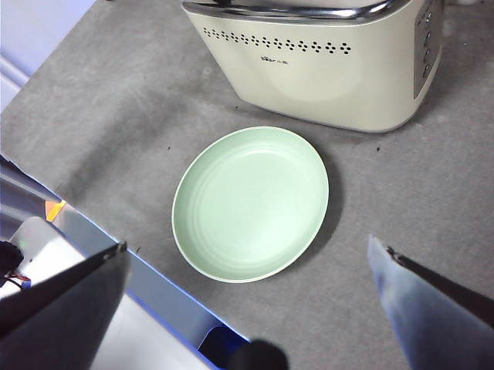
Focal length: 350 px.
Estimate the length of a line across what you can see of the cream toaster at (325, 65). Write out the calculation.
True size: about 24.5 cm
Opposite edges: (219, 65), (437, 65)
Size in the image = 437 - 219 = 218 px
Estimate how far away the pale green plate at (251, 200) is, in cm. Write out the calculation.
True size: about 19.7 cm
Opposite edges: (190, 264), (310, 145)
Size in the image = sqrt((310 - 190)^2 + (264 - 145)^2) = 169 px
Distance from the camera = focal length * true size / size in the image = 350 * 19.7 / 169 = 40.8 cm
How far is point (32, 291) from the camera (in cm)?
8.9
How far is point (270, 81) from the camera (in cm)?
39.3
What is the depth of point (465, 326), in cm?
8.5
